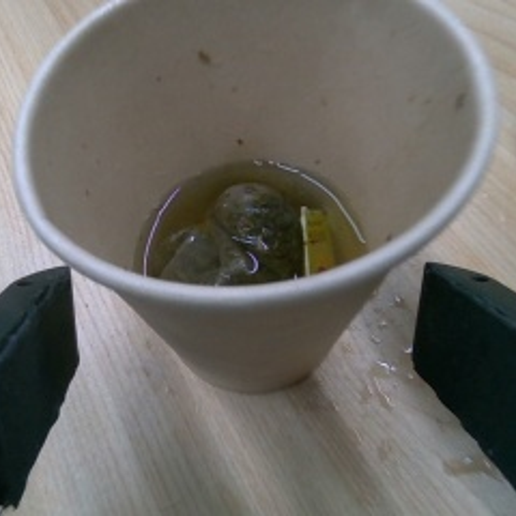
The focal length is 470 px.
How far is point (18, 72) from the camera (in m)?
0.211
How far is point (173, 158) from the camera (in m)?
0.118
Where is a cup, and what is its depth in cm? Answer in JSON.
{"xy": [332, 87], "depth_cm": 10.4}
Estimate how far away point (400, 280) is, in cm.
14.4
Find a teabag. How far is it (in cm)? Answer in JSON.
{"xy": [239, 250], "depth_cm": 12.1}
